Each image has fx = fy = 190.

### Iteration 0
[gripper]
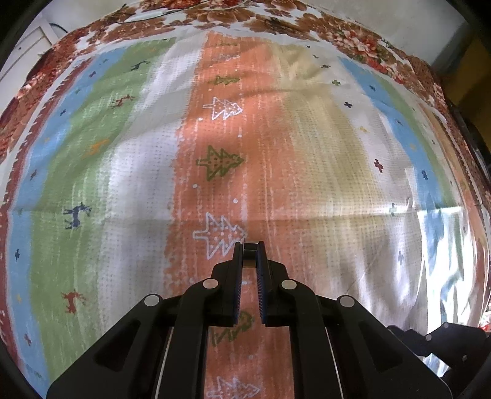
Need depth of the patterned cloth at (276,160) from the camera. 0.175 m.
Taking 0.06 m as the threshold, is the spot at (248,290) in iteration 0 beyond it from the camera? Yes.
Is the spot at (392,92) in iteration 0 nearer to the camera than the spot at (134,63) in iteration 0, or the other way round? The spot at (134,63) in iteration 0.

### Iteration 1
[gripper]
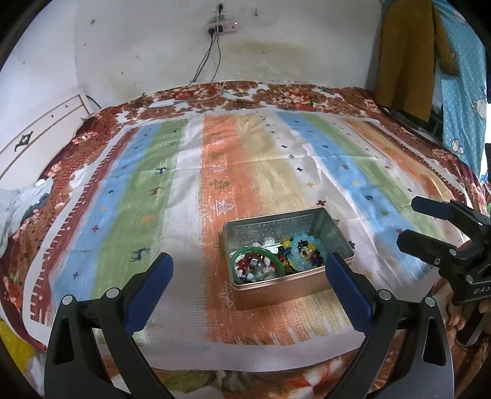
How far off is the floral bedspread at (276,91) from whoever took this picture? 0.934 m.
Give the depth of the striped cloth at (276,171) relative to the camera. 0.430 m.
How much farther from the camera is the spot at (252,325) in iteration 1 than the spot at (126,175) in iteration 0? 0.044 m.
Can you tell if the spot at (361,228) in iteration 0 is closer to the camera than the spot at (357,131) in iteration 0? Yes.
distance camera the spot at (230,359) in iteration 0 0.106 m.
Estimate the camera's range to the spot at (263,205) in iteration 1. 0.350 m.
